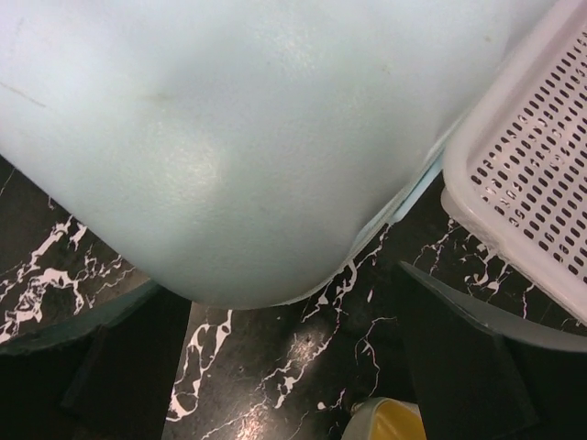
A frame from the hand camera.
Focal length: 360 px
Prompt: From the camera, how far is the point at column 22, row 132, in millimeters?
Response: 85 millimeters

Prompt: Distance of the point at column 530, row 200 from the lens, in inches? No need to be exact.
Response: 13 inches

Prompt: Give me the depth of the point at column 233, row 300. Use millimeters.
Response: 101 millimeters

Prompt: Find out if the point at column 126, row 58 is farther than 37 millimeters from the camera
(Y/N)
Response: Y

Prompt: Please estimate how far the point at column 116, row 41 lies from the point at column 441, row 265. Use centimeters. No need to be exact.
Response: 29 centimeters

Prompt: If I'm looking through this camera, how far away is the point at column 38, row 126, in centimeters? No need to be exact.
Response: 8 centimeters

